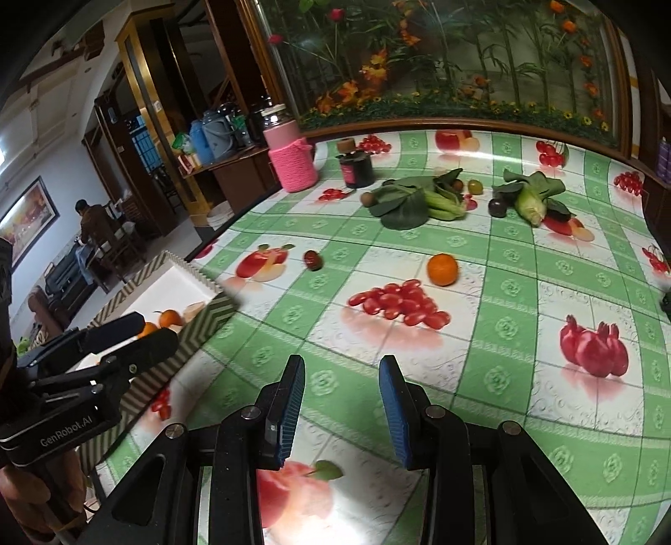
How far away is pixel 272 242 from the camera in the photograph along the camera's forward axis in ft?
1.226

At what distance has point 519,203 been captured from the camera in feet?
0.875

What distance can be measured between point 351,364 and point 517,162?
0.471 meters

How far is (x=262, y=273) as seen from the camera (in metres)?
0.324

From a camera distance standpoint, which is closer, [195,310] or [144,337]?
[144,337]

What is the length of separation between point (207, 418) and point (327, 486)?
0.122 m

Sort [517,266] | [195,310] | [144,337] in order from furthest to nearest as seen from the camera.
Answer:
[195,310]
[517,266]
[144,337]

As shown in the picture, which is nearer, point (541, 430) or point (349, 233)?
point (541, 430)

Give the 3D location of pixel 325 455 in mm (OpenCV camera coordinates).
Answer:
(-8, 108, 155)

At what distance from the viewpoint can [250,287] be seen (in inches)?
12.17

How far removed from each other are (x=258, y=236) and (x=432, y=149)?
15.04 inches

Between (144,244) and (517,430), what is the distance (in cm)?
396.2

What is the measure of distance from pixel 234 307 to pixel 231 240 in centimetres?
19.3

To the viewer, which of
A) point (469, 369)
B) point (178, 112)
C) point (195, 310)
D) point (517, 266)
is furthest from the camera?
point (178, 112)

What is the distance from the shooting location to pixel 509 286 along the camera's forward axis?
21.1 cm

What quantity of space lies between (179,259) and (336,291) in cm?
25.0

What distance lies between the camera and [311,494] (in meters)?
0.135

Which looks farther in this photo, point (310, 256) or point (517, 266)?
point (310, 256)

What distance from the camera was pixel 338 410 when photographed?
0.178 meters

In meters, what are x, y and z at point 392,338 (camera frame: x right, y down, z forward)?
(0.046, 0.034, 0.210)

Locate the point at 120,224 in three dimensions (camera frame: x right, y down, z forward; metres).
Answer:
(-2.751, -0.942, 2.321)

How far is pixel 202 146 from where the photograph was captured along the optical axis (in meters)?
1.369

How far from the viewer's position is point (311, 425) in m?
0.173
